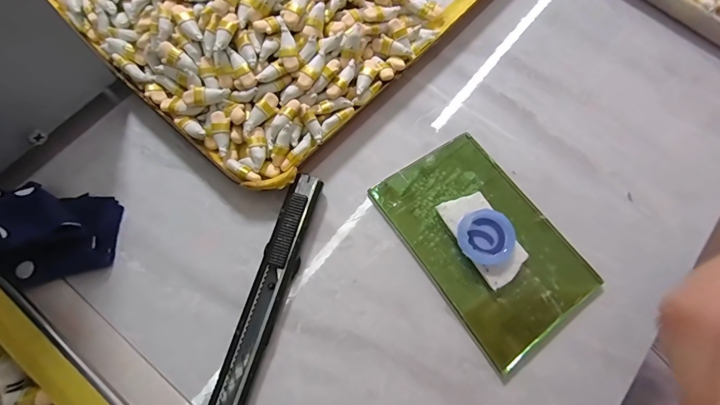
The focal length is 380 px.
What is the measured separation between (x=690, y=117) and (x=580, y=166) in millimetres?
78

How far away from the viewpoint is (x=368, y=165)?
7.80 inches

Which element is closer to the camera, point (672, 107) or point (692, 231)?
point (692, 231)

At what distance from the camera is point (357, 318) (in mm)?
176

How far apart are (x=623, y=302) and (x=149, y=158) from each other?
0.820 ft

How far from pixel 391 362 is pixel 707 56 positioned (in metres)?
0.261

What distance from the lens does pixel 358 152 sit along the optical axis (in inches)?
7.87

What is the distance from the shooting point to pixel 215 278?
0.179 metres

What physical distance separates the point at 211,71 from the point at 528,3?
0.194 metres

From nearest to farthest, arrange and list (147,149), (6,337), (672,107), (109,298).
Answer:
(6,337)
(109,298)
(147,149)
(672,107)

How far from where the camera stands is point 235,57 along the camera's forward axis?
184 mm

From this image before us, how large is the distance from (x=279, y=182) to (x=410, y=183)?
66 mm

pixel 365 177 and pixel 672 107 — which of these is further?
pixel 672 107

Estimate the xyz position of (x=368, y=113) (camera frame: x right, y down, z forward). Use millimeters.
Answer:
(5, -49, 205)

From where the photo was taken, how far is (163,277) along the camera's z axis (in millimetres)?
177

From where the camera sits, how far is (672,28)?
0.763 ft

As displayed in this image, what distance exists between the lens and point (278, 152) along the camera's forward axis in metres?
0.183

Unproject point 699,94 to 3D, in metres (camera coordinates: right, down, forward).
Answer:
(0.201, -0.064, 0.223)

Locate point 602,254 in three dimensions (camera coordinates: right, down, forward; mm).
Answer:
(124, 27, 192)

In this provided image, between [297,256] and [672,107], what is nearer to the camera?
[297,256]

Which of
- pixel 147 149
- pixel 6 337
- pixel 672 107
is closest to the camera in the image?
pixel 6 337

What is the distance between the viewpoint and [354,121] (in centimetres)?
20.3

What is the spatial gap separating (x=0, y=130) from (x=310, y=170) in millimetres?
132
